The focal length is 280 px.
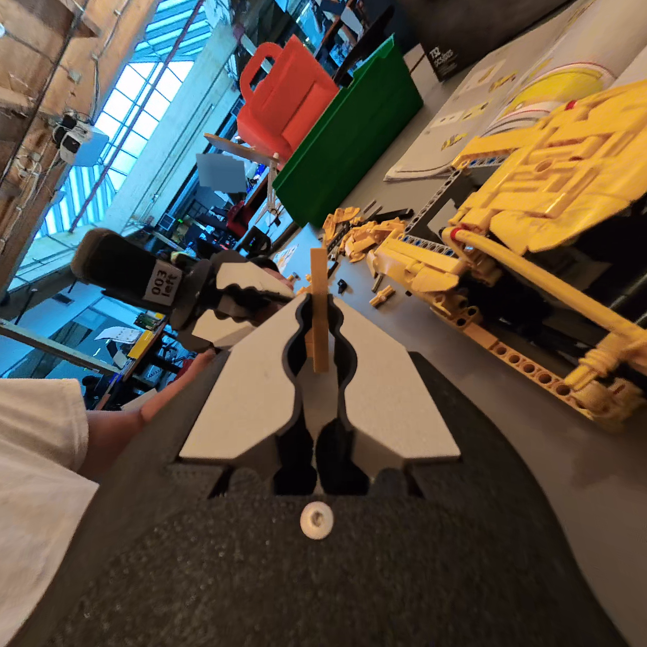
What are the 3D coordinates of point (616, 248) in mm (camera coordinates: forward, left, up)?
(107, -111, 28)

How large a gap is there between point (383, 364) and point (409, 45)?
1.284 metres

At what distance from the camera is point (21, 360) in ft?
15.981

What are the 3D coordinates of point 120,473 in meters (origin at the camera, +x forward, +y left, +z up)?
(0.060, 0.044, -0.032)

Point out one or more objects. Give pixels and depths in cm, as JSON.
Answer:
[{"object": "timber ceiling", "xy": [31, 64], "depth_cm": 327.0}, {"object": "flat yellow lego strip", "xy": [319, 310], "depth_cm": 14.0}]

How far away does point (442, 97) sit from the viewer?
420 mm

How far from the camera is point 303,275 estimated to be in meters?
0.466

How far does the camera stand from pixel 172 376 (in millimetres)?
4111

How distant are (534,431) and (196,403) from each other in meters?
0.137

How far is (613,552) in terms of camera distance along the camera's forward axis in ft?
0.293

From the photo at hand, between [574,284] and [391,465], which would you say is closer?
[391,465]

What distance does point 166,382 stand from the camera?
4.041 meters

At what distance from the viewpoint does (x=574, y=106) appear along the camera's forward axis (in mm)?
115

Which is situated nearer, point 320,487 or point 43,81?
point 320,487

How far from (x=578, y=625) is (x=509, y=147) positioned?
0.203 meters

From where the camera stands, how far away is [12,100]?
308.1 centimetres

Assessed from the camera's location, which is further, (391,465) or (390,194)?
(390,194)

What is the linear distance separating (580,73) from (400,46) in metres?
1.116
